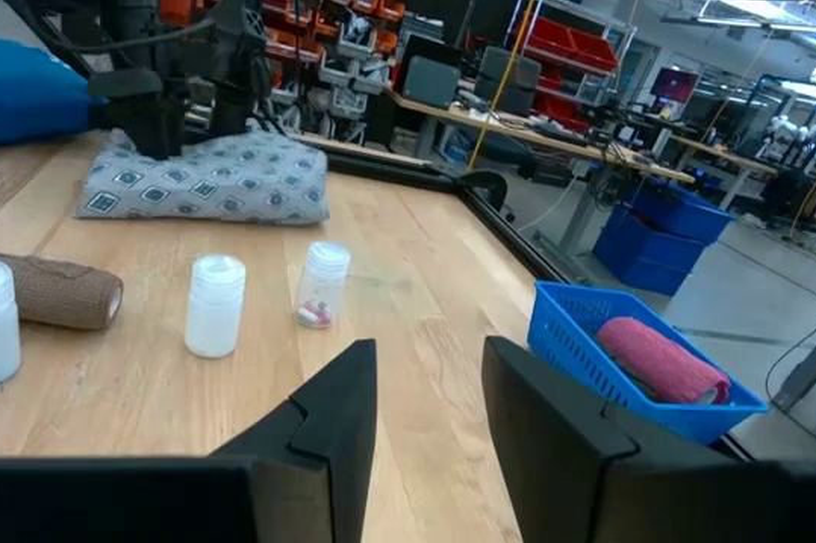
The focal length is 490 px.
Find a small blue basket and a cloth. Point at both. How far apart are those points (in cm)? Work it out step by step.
Small blue basket: pixel (579, 303), depth ≈ 44.4 cm
Cloth: pixel (246, 177), depth ≈ 47.8 cm
Gap across the image ≈ 33.6 cm
Depth gap = 47.8 - 44.4 = 3.4 cm
Straight-line distance = √(gap across the image² + depth gap²) = √(33.6² + 3.4²) = 33.8 cm
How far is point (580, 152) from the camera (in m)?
2.65
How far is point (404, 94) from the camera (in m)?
2.34
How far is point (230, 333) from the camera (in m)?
0.32
